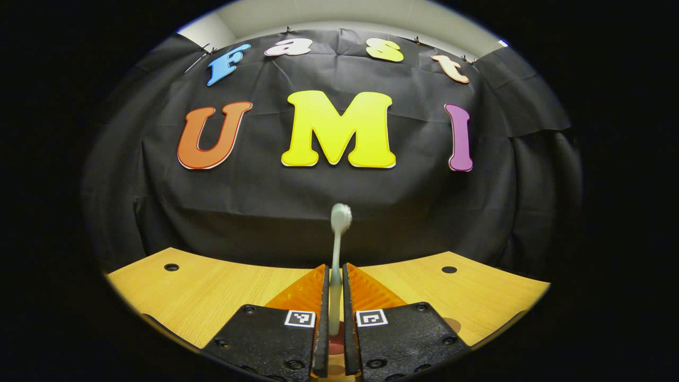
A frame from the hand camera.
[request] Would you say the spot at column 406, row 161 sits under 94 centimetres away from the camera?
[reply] yes
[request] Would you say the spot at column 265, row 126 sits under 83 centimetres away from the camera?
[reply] yes
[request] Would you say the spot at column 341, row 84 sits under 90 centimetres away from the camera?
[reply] yes
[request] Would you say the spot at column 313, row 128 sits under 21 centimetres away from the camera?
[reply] no
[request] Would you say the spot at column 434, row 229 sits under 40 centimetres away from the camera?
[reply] no
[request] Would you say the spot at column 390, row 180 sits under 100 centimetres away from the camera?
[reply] yes
